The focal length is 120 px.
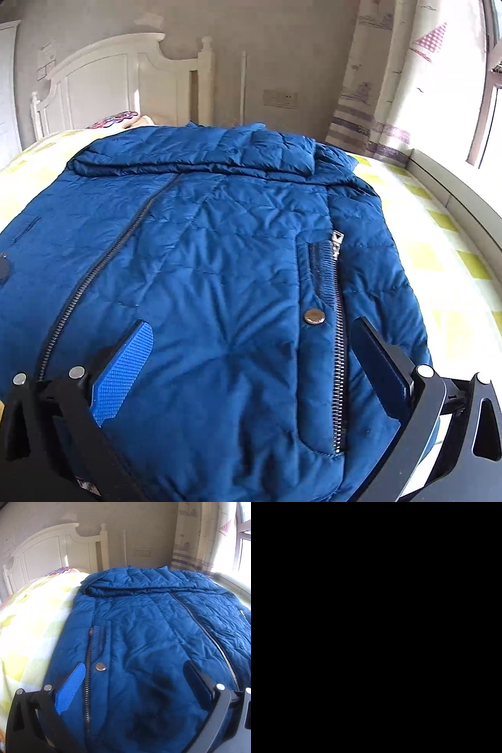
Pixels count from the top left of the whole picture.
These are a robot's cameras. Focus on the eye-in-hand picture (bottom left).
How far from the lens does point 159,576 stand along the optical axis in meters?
0.368

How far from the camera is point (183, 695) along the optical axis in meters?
0.107

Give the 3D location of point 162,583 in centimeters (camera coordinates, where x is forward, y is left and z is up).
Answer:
(33.3, -11.2, 13.5)

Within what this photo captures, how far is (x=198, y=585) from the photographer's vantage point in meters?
0.330

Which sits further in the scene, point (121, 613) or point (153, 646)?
point (121, 613)

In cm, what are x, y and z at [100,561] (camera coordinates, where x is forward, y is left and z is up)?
(107.8, 26.5, 68.1)

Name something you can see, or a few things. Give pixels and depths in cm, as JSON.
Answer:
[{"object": "white headboard", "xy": [57, 552], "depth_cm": 93.9}, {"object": "large blue quilted jacket", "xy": [150, 637], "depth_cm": 18.1}]

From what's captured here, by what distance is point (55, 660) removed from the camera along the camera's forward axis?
0.161 meters

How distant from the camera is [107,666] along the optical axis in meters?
0.151

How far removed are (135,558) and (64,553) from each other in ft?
2.531

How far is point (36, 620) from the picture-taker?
24.5cm

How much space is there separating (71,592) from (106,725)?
1.458 ft

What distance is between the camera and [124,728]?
9.0 cm

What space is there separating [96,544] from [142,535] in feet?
1.560

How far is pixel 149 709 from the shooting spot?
104 millimetres

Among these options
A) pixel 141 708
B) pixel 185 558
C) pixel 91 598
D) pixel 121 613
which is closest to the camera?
pixel 141 708

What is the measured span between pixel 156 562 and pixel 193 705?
1.353m

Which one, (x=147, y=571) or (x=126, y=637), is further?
(x=147, y=571)
